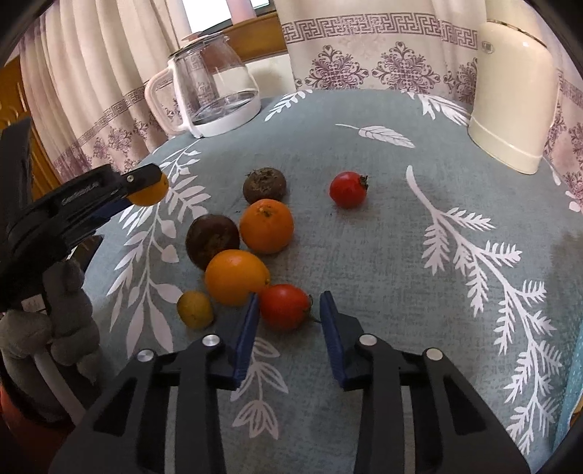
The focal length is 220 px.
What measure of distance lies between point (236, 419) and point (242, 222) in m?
0.13

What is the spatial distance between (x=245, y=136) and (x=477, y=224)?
31.7 centimetres

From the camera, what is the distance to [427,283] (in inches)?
4.72

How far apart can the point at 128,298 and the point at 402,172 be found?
0.28m

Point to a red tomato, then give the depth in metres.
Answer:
(284, 306), 0.116 metres

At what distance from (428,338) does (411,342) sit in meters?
0.01

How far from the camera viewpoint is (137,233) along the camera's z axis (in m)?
0.23

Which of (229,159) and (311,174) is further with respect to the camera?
(229,159)

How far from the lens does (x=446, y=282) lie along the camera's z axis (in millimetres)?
116

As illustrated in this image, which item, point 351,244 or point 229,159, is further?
point 229,159

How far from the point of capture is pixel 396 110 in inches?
10.66

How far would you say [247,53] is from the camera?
1.377ft

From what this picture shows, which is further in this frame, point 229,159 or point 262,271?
point 229,159

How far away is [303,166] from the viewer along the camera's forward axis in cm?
22.4

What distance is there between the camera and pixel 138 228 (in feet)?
0.76

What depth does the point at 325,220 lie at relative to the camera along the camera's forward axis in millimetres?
173

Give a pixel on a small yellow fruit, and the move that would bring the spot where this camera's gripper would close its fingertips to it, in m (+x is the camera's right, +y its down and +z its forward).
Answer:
(195, 309), offset (-0.060, 0.006, -0.002)

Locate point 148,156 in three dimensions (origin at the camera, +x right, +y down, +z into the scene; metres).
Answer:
(-0.296, -0.178, 0.380)

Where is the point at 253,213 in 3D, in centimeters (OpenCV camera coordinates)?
(-2.5, -1.8, 15.2)
